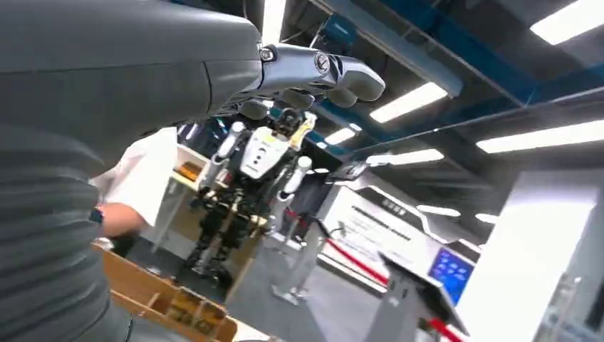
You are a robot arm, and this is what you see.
Is the spot at column 147, row 154 further back in the scene than the spot at column 261, row 152? Answer: Nope.
Find the distance between the spot at column 261, row 231 and the camera. I need it in meters. A rough figure will do. Answer: Around 2.3 m.
Estimate how far from the lens the spot at column 238, row 149 is. I need it in meters. A rough figure will do. Answer: It's about 2.2 m away.
What is the true 3D distance from the spot at column 147, row 154 to the spot at column 238, row 149 (meters)? A rough figure will do. Answer: About 1.4 m apart.
The spot at column 295, row 167 — depth (meters)? A rough figure will do. Answer: Roughly 2.2 m.
Could you estimate how far the spot at column 237, row 158 is from the camera (meters)? A rough figure will do. Answer: Somewhere near 2.2 m.
I'd like the distance from the camera to the spot at column 212, row 183. I need it in meters. A rough figure will do. Answer: That's 2.3 m.
